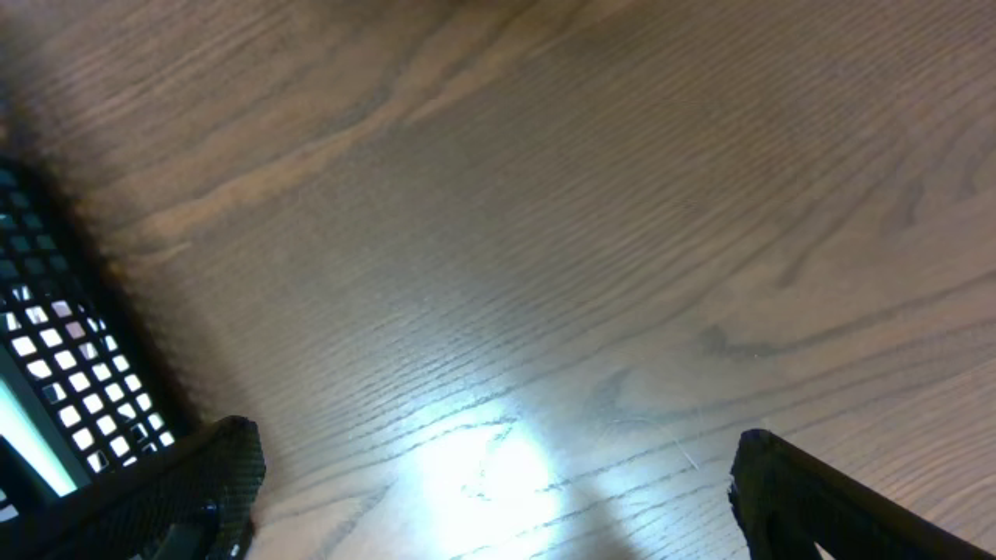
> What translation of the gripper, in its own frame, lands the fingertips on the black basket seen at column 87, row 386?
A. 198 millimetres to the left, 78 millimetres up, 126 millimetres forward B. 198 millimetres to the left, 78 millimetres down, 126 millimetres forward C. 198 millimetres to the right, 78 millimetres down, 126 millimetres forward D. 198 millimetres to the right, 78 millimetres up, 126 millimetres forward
B
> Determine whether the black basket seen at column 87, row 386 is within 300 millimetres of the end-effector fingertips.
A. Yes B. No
A
